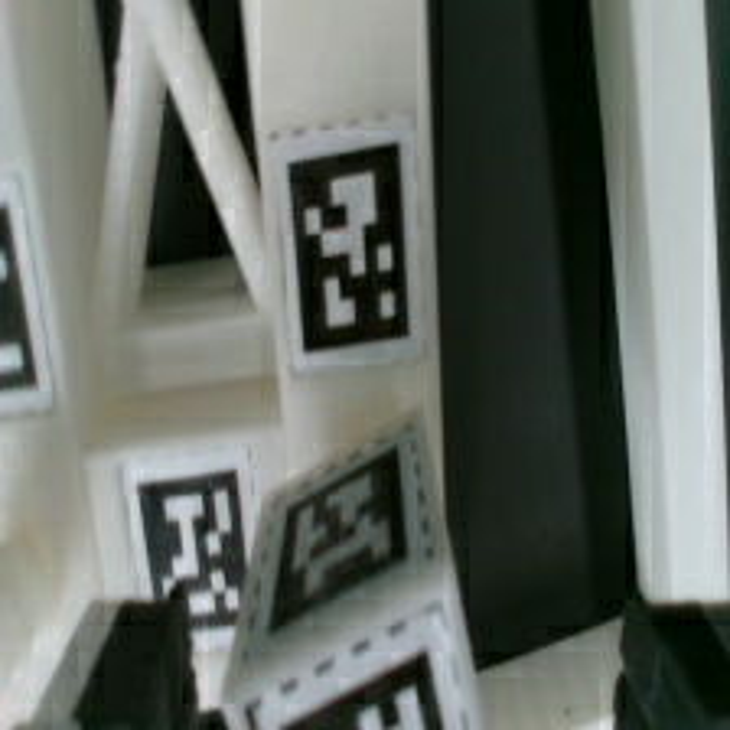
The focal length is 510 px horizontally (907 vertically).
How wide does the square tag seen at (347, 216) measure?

2.4 cm

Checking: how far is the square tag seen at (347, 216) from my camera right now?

9.5 cm

